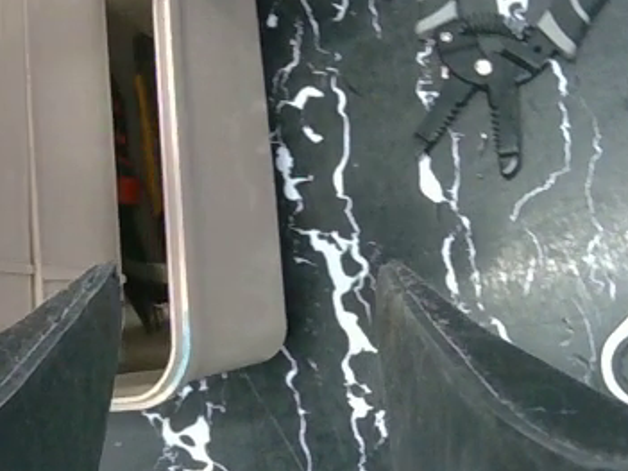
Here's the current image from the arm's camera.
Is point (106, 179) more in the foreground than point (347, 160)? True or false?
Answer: True.
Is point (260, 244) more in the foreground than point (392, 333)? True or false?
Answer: False.
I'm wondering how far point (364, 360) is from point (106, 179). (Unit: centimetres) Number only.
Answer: 14.5
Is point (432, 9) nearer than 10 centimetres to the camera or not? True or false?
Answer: False.
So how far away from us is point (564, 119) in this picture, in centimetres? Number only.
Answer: 34.4
